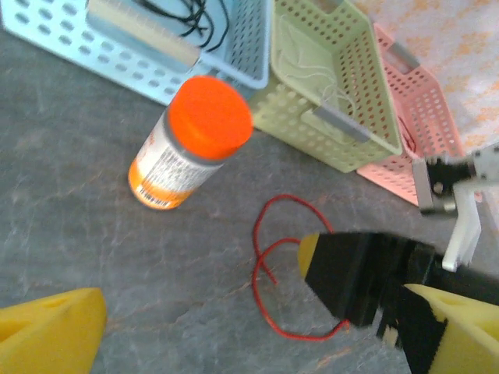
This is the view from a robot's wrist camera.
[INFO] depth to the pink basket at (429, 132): 59 centimetres
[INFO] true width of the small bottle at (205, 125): 5 centimetres
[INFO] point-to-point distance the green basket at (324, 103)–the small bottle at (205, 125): 18 centimetres
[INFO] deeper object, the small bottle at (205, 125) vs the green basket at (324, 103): the green basket
